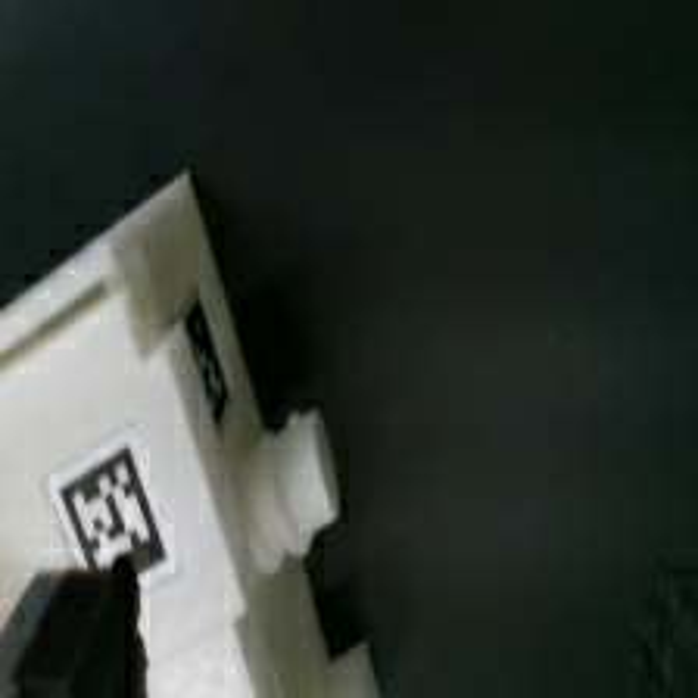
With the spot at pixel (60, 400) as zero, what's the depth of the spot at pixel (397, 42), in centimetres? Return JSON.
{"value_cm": 3.7}
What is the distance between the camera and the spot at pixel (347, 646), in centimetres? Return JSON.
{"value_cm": 19.9}
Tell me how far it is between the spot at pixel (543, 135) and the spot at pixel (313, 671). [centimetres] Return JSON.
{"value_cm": 13.1}
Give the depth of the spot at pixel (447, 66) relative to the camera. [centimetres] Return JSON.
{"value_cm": 15.8}
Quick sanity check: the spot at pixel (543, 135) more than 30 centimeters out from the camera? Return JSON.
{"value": false}
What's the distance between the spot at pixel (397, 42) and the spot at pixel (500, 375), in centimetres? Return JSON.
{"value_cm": 7.5}
